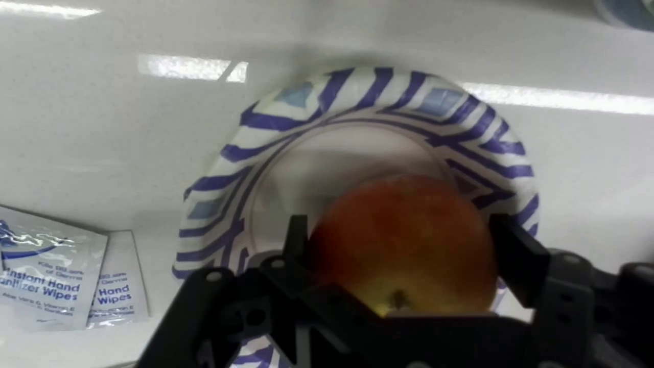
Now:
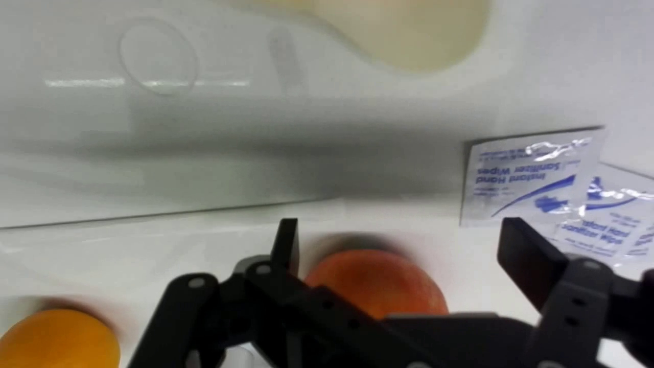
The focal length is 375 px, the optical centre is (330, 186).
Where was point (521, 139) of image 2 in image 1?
out of view
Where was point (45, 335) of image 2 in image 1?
out of view
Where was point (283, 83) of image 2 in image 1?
out of view
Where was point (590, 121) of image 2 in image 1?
out of view
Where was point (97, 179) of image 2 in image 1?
out of view
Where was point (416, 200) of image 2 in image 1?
out of view
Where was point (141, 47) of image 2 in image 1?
out of view
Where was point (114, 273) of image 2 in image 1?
out of view
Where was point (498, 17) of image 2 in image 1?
out of view
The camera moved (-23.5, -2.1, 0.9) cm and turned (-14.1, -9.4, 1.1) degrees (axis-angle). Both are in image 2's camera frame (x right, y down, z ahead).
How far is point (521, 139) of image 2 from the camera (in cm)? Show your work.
Match in image 1: out of view, so can't triangulate
Depth by eye ≈ 15.6 cm
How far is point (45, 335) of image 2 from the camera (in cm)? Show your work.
Match in image 1: out of view, so can't triangulate
Depth by eye ≈ 19.4 cm
